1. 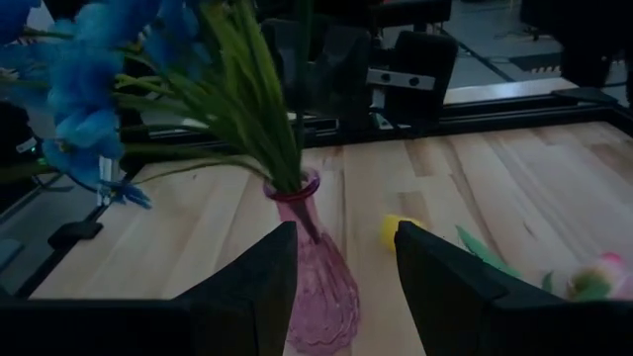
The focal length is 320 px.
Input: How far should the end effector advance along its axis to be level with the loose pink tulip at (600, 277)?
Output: Close to 10.9cm.
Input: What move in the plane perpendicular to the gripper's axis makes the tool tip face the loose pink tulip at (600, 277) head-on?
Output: Correction is 20.8cm to the right and 10.3cm down.
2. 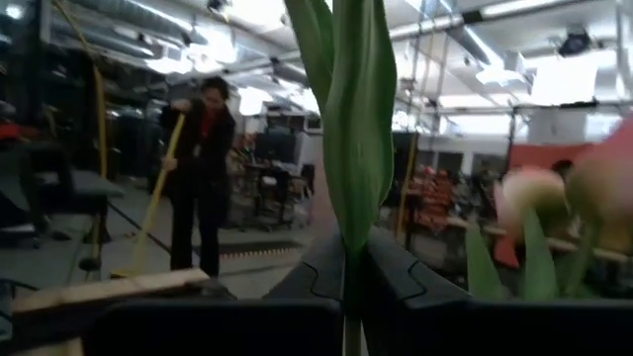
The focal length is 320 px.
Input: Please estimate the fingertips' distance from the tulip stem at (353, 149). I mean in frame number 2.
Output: approx 3.3cm
